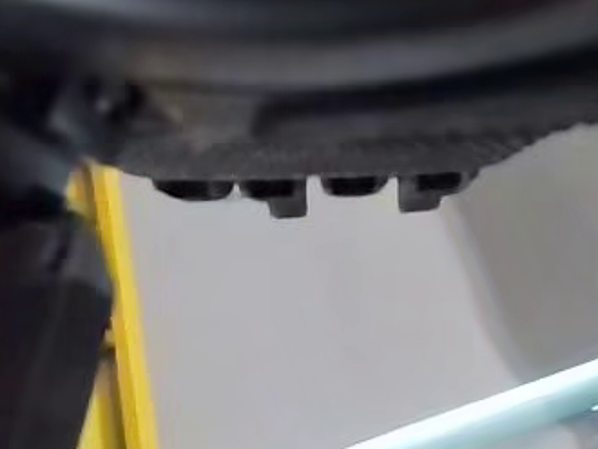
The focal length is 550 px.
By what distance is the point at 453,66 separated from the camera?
0.056 metres

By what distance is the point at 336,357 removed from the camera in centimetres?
72.9

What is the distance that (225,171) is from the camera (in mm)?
72

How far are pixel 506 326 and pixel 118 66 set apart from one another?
773mm

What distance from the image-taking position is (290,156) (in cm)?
6.9

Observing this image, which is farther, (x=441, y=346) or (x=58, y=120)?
(x=441, y=346)

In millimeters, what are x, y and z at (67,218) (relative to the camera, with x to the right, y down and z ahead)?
(-27, -1, 63)

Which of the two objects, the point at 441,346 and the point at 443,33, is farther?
the point at 441,346

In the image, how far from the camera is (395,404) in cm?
70.8

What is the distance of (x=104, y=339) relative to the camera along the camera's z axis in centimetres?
6.9

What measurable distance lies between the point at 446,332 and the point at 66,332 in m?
0.762

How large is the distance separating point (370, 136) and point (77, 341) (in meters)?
0.042

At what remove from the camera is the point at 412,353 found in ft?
2.413

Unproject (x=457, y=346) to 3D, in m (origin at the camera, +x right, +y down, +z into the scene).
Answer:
(0.218, 0.170, 0.759)

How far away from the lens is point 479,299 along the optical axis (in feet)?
2.551

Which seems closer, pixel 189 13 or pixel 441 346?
pixel 189 13

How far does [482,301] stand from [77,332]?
77.1 cm

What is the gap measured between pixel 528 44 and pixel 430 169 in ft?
0.073

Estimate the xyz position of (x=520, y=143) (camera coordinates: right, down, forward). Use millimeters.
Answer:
(26, -9, 68)

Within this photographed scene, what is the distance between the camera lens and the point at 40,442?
0.057 meters
